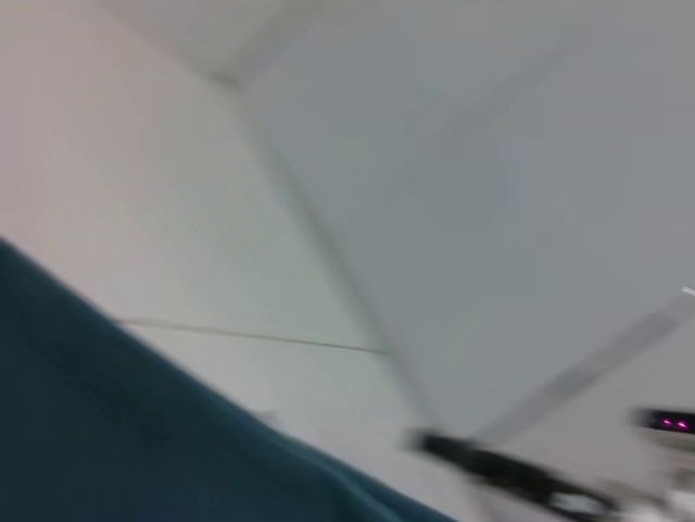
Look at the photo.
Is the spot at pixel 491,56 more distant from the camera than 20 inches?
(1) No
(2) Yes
(2)
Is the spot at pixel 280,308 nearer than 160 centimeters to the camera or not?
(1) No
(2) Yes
(2)
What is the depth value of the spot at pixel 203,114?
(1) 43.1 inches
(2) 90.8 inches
(1)
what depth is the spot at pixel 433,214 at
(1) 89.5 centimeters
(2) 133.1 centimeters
(1)
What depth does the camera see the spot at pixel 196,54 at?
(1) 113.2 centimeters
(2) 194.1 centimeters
(1)
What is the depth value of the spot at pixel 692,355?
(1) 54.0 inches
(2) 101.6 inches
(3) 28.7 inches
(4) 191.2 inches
(3)
